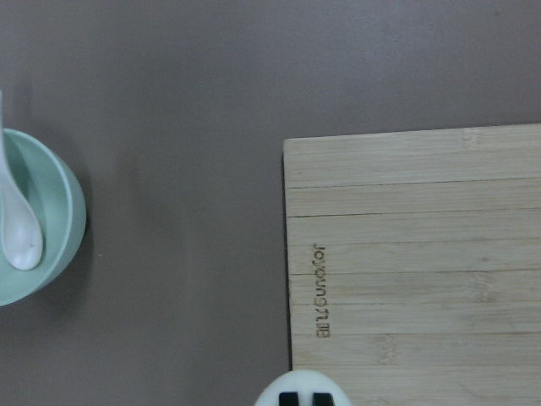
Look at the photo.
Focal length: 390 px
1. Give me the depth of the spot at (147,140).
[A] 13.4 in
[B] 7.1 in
[A]
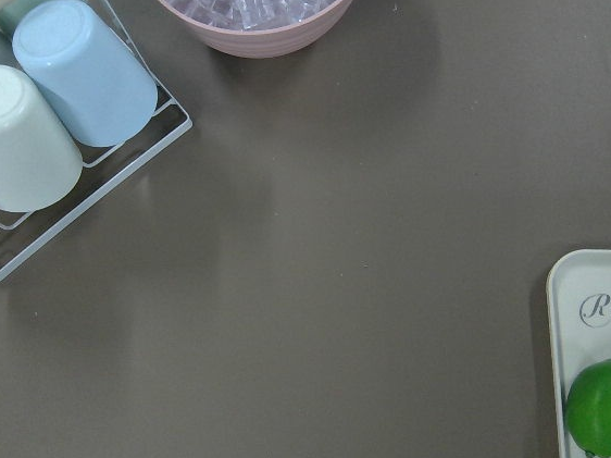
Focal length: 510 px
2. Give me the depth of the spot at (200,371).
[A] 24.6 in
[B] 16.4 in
[B]
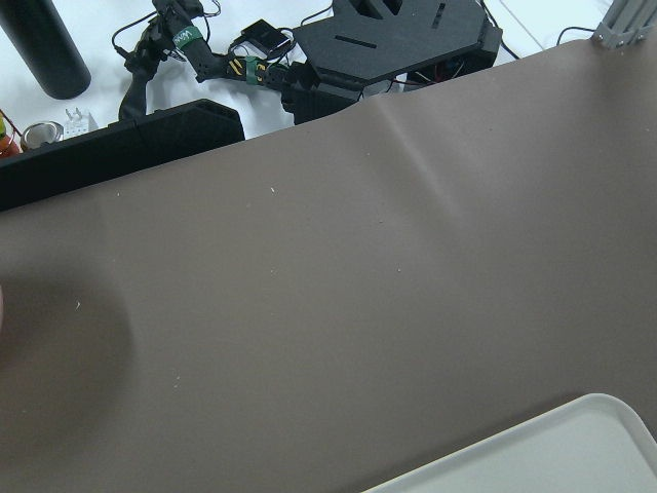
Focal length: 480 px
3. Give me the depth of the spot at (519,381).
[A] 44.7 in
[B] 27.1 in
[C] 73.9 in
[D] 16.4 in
[D]
